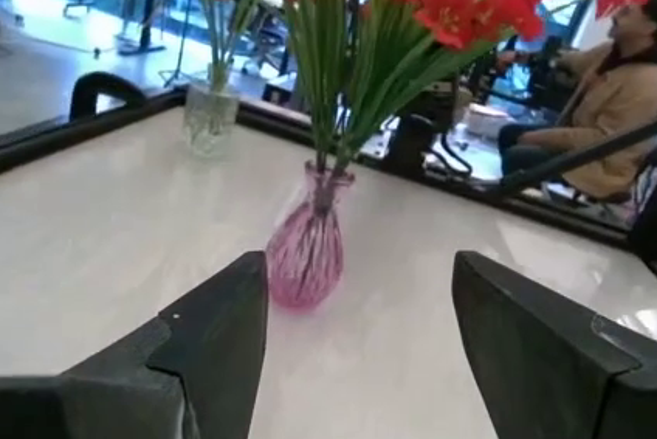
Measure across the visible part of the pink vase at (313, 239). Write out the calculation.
True size ≈ 5.3 cm
Edges: (276, 227), (343, 250)
Size in the image = sqrt((343 - 276)^2 + (250 - 227)^2) = 71 px
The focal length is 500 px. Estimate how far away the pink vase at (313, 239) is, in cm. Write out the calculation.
Depth = focal length * true size / size in the image = 500 * 5.3 / 71 = 37.3 cm
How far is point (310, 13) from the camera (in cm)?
30.2
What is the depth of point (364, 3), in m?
0.290
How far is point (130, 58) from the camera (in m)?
4.284
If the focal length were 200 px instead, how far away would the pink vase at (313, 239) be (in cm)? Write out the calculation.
Depth = focal length * true size / size in the image = 200 * 5.3 / 71 = 14.9 cm
